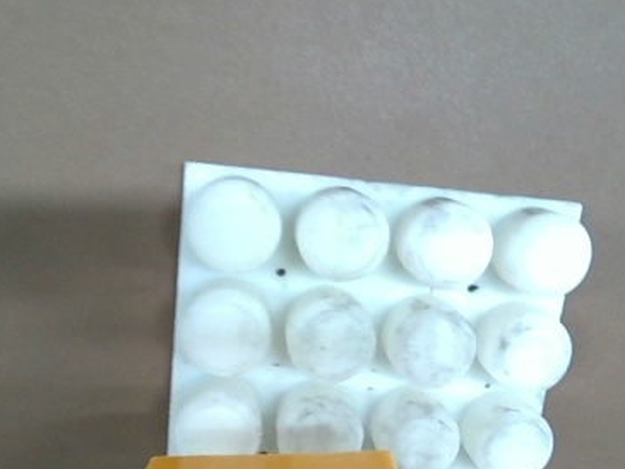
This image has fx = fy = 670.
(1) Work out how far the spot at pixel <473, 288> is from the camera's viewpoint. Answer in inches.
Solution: 8.7 in
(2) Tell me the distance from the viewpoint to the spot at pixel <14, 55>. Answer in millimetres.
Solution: 197 mm
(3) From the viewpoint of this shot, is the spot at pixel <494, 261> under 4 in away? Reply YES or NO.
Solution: NO
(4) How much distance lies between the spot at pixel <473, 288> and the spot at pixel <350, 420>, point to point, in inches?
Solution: 2.4 in
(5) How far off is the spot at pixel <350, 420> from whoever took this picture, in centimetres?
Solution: 20.5 cm
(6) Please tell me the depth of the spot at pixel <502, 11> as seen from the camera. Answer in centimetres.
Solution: 21.2 cm
